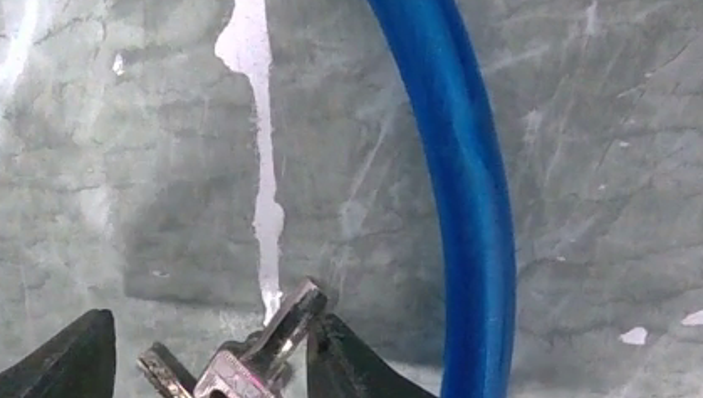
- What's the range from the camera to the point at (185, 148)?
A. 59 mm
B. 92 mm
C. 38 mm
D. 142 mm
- D
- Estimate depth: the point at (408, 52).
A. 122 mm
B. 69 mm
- A
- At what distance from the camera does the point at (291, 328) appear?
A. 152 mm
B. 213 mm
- A
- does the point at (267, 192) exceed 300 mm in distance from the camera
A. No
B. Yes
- A
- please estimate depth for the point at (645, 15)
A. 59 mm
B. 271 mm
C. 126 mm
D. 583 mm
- C
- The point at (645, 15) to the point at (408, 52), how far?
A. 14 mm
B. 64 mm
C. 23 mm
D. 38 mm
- D
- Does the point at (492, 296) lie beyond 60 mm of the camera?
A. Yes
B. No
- A
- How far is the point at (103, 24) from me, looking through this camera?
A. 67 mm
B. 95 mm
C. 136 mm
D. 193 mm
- C
